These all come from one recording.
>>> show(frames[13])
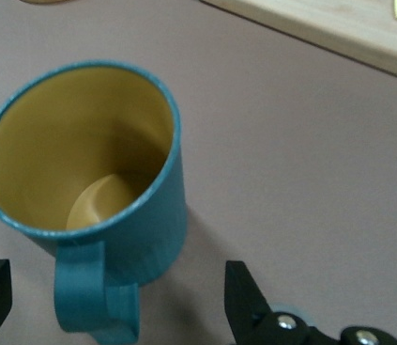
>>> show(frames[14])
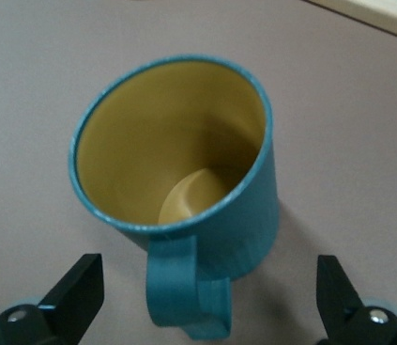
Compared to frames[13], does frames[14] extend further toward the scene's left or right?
left
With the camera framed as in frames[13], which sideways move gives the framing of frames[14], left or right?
left
